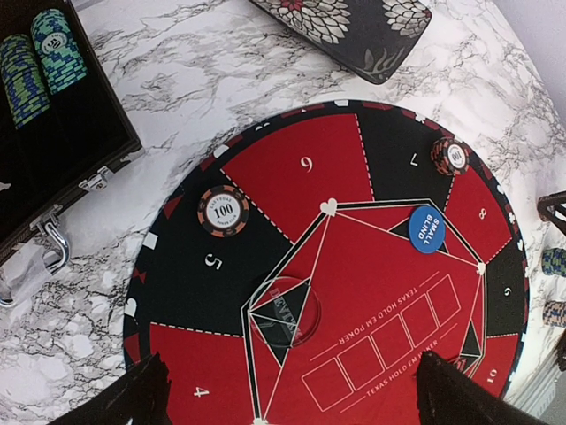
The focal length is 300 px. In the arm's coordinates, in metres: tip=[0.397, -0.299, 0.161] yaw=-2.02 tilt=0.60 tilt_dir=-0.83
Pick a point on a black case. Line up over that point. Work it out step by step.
Black case: at (40, 194)
Where the gripper would land: (247, 305)
Gap right in the picture ~ -0.170 m
Gap up in the picture ~ 0.083 m
Picture right, in the arm's axes = (cos(yaw), sin(yaw)) = (cos(-2.02), sin(-2.02)) = (-0.434, -0.901)
Picture up, in the arm's axes = (-sin(yaw), cos(yaw)) = (0.901, -0.434)
Move = gap right * picture right + gap up * picture up = -0.170 * (-0.434, -0.901) + 0.083 * (0.901, -0.434) = (0.149, 0.117) m
Target = tip + move = (0.397, -0.299) + (0.149, 0.117) = (0.546, -0.182) m
Distance to move = sqrt(0.149**2 + 0.117**2) = 0.189 m
Lined up already (within 0.02 m)? 0.189 >= 0.02, so no
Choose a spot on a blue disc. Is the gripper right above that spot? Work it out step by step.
Blue disc: at (427, 227)
Where the gripper would land: (247, 305)
Gap right in the picture ~ 0.177 m
Gap up in the picture ~ 0.063 m
Picture right, in the arm's axes = (cos(yaw), sin(yaw)) = (cos(-2.02), sin(-2.02)) = (-0.434, -0.901)
Picture up, in the arm's axes = (-sin(yaw), cos(yaw)) = (0.901, -0.434)
Move = gap right * picture right + gap up * picture up = 0.177 * (-0.434, -0.901) + 0.063 * (0.901, -0.434) = (-0.020, -0.187) m
Target = tip + move = (0.397, -0.299) + (-0.020, -0.187) = (0.377, -0.486) m
Distance to move = sqrt((-0.020)**2 + (-0.187)**2) = 0.188 m
Lined up (within 0.02 m)? 0.188 >= 0.02, so no
